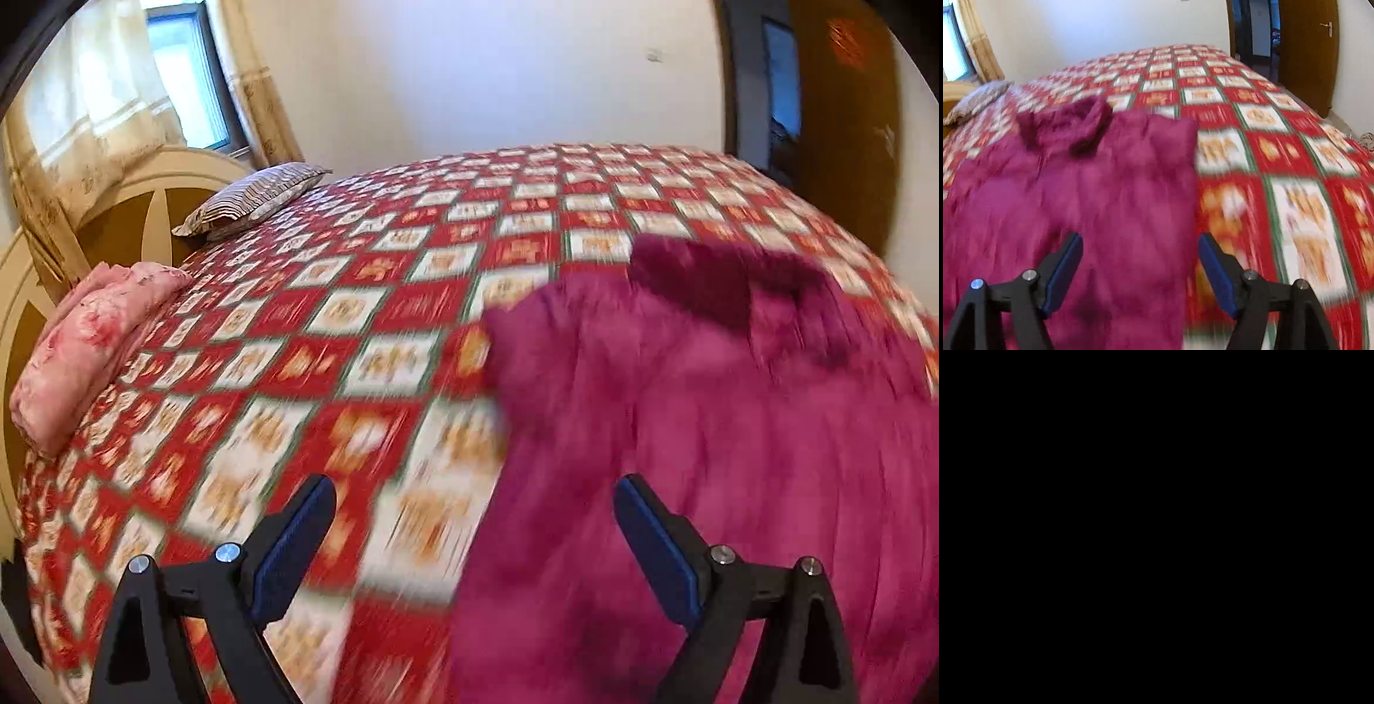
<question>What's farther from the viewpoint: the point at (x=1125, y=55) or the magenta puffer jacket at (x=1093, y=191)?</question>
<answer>the point at (x=1125, y=55)</answer>
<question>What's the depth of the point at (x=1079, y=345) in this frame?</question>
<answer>roughly 9.2 cm</answer>
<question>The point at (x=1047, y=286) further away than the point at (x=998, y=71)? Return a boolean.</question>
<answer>false</answer>
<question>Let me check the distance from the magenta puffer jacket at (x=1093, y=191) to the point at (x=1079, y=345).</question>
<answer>roughly 13.9 cm</answer>
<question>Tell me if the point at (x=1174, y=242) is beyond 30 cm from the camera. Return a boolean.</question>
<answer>false</answer>
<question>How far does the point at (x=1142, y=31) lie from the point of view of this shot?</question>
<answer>roughly 162.8 cm</answer>
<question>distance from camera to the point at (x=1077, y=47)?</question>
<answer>roughly 168.2 cm</answer>
